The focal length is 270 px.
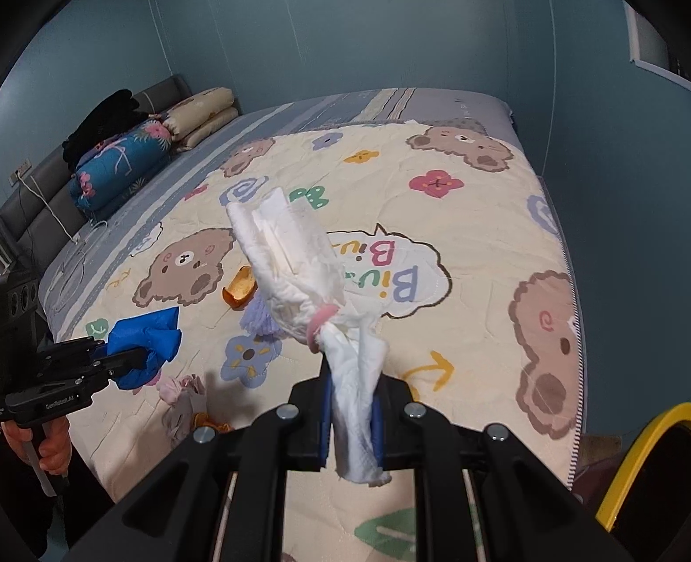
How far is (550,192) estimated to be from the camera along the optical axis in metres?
1.10

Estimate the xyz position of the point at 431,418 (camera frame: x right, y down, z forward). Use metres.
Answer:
(0.026, 0.042, 0.073)

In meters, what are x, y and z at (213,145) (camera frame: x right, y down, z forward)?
(-0.698, -0.722, 1.184)

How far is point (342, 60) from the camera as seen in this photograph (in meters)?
1.21

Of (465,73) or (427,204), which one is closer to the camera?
(427,204)

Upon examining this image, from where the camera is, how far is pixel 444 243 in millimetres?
317

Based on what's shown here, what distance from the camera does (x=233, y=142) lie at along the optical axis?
3.555 feet

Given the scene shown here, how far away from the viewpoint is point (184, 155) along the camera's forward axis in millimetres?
1265

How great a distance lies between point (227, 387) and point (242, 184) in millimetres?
474

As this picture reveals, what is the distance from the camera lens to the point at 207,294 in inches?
14.36

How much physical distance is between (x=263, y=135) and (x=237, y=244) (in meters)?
0.83

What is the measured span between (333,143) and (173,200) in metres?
0.60

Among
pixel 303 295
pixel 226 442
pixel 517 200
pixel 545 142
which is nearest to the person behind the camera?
pixel 226 442

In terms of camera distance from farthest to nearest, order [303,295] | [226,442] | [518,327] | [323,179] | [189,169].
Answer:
1. [189,169]
2. [323,179]
3. [518,327]
4. [303,295]
5. [226,442]

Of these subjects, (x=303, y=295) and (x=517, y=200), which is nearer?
(x=303, y=295)

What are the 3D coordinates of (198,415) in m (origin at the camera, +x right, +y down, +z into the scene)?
(-0.147, 0.132, 0.216)

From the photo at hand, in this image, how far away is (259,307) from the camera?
0.29 meters

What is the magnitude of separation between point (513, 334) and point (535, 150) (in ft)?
5.14

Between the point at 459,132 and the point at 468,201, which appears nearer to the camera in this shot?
the point at 468,201

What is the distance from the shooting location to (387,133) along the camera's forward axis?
1.805 ft

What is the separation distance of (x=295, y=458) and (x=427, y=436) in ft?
0.12

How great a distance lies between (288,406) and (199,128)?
1878 millimetres

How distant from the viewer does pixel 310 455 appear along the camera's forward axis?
0.06 metres
